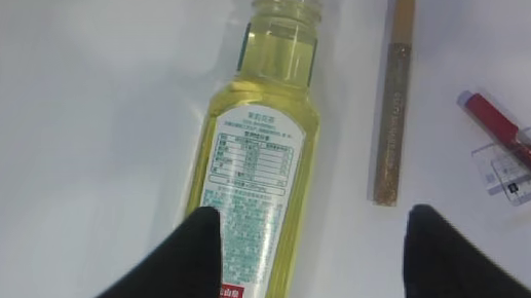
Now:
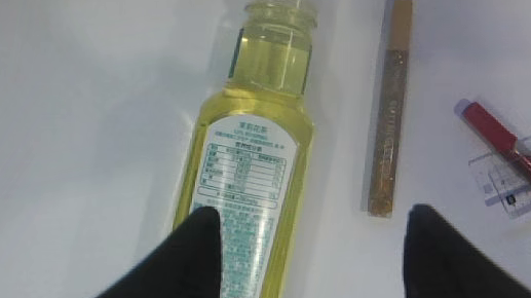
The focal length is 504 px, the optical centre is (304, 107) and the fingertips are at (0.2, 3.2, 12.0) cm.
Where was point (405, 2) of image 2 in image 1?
out of view
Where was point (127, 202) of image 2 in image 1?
[140, 194]
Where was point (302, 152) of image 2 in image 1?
[309, 141]
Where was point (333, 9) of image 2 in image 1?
[337, 5]
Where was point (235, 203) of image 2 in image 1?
[244, 190]
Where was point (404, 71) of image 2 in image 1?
[407, 64]
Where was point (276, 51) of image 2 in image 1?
[283, 45]
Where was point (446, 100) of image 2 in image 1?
[449, 91]
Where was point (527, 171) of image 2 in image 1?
[529, 160]
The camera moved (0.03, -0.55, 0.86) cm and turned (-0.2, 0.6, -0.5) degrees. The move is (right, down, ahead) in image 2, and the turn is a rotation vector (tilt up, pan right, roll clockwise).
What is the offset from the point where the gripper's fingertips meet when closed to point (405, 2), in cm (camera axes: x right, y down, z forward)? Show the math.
Match in image 1: out of view, so can't triangulate
Depth ≈ 30.4 cm
Right of the camera = (x − centre x) × depth / focal length = (405 − 304) × 30.4 / 504 = 6.1 cm
Down from the camera = (y − centre y) × depth / focal length = (2 − 107) × 30.4 / 504 = -6.3 cm
Offset = (right, down, depth) − fingertips = (6.1, -6.3, 30.4) − (0.2, 3.2, 12.0) = (5.9, -9.5, 18.4) cm
Would the fingertips close on that exact spot? no
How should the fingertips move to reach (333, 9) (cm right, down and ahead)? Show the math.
Match in image 1: (337, 5)
Lens distortion: small
Corrected for the turn = (337, 5) rotated by (0.2, -0.6, 0.5) degrees = (333, 4)
Parallax in y = 4 − 9 = -5 px, too small to triangulate
Depth ≈ 31.1 cm
Right of the camera = (x − centre x) × depth / focal length = (333 − 304) × 31.1 / 504 = 1.8 cm
Down from the camera = (y − centre y) × depth / focal length = (9 − 107) × 31.1 / 504 = -6.0 cm
Offset = (right, down, depth) − fingertips = (1.8, -6.0, 31.1) − (0.2, 3.2, 12.0) = (1.6, -9.2, 19.1) cm
Would the fingertips close on that exact spot? no
